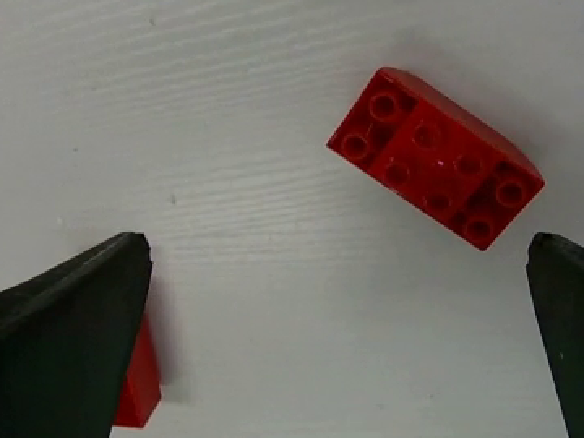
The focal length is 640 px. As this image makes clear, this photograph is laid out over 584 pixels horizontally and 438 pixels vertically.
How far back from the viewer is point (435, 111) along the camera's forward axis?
0.620 feet

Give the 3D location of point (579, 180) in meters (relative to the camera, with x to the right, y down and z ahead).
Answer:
(0.096, -0.013, 0.207)

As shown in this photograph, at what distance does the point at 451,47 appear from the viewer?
0.649 feet

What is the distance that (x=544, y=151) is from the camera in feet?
0.673

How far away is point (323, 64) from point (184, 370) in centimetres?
15.2

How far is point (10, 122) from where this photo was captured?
0.254 m

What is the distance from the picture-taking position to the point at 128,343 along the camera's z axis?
142mm

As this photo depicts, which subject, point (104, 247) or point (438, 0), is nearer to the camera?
point (104, 247)

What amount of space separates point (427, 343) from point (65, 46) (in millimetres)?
176

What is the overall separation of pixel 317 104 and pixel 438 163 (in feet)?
0.159

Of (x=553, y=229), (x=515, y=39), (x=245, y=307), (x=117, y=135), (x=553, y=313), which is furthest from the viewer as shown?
(x=245, y=307)

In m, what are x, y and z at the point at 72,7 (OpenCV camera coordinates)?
(-0.078, -0.075, 0.225)

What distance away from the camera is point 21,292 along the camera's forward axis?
0.110m

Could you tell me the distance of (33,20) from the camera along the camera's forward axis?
231 mm

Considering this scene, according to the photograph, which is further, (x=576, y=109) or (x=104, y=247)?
(x=576, y=109)

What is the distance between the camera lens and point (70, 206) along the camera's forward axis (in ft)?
0.867

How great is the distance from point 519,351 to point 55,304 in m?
0.187

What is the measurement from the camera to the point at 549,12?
0.185m

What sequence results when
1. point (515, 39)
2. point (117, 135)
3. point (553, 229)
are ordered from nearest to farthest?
point (515, 39)
point (553, 229)
point (117, 135)

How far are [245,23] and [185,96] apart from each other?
36mm

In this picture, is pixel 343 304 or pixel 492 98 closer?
pixel 492 98

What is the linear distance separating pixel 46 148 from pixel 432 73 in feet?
0.499

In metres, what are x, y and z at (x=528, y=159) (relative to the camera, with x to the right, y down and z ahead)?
(0.076, -0.019, 0.201)
